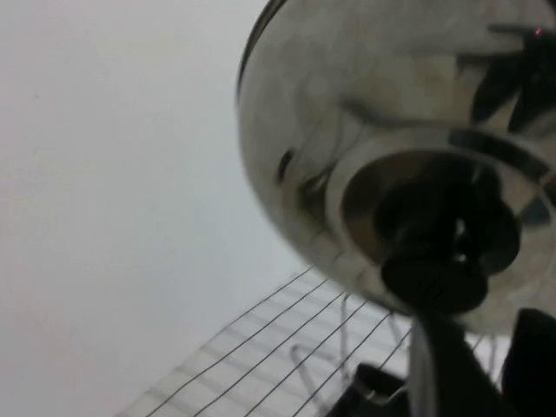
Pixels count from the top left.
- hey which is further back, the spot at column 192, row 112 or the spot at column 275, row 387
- the spot at column 275, row 387
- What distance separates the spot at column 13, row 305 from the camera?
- approx. 44 cm
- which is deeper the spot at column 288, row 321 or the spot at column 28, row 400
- the spot at column 288, row 321
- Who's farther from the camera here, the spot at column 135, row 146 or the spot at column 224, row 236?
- the spot at column 224, row 236
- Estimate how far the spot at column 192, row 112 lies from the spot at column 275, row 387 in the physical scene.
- approx. 33 cm
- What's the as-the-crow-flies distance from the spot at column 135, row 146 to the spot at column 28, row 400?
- approx. 25 cm
